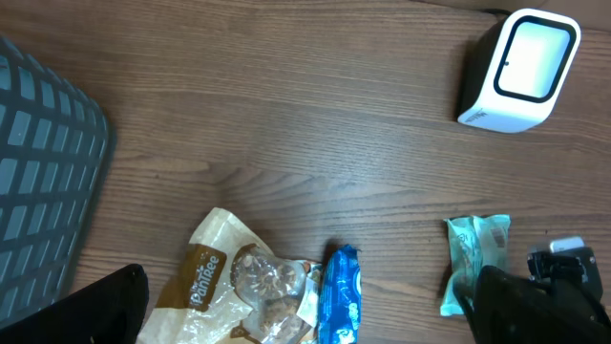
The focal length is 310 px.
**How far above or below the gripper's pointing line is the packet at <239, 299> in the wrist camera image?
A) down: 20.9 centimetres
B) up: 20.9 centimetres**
A)

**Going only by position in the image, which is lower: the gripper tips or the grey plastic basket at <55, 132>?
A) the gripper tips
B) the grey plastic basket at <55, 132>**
A)

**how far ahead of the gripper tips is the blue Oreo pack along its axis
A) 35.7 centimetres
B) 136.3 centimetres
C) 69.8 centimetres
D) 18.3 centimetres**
D)

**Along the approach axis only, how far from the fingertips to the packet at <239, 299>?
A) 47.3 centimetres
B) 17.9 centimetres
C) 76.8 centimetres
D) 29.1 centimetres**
B)

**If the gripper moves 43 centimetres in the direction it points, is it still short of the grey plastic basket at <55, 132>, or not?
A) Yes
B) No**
B)

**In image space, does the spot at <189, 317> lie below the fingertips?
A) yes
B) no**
A)

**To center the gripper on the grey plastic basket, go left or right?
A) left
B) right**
A)

